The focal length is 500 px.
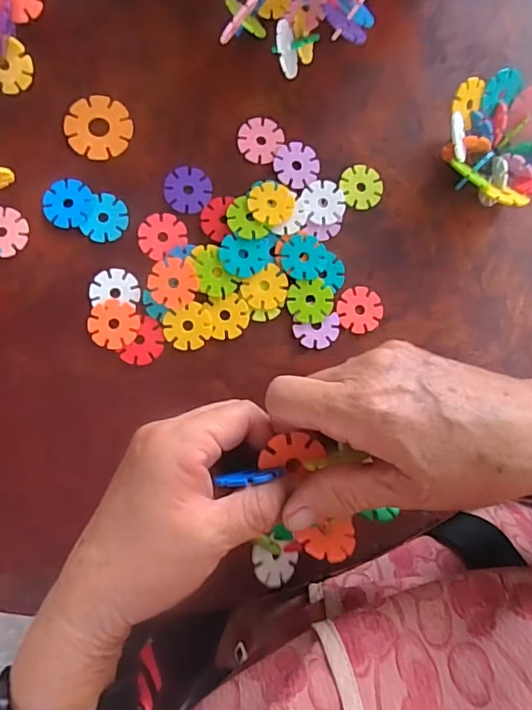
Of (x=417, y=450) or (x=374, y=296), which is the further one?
(x=374, y=296)

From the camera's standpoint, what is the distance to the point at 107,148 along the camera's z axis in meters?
0.338

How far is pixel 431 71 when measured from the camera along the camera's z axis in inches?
14.81

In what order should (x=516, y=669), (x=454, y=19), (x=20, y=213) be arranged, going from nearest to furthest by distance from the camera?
(x=516, y=669) → (x=20, y=213) → (x=454, y=19)

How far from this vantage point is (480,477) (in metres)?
0.197

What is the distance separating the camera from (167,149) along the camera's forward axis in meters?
0.343

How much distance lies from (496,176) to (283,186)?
0.484 feet

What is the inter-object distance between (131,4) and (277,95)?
0.119m

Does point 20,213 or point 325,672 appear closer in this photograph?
point 325,672

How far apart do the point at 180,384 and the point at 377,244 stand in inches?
6.63

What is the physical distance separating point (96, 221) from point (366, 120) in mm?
205

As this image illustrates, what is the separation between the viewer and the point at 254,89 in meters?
0.353

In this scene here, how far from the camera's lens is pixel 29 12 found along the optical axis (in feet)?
0.937

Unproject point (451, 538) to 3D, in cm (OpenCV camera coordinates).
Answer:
(12.1, 12.0, 32.9)

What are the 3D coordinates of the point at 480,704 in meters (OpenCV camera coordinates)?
(0.080, 0.130, 0.188)

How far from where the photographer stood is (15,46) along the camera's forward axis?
29.6 centimetres

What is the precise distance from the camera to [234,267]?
33.4cm

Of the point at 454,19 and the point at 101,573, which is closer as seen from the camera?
the point at 101,573

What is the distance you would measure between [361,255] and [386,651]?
0.792 feet

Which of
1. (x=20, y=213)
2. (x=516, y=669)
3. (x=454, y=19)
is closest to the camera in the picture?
(x=516, y=669)

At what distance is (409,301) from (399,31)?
203 mm

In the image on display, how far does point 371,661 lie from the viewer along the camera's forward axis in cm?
20.3

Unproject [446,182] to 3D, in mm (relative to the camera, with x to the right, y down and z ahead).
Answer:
(130, -124, 363)
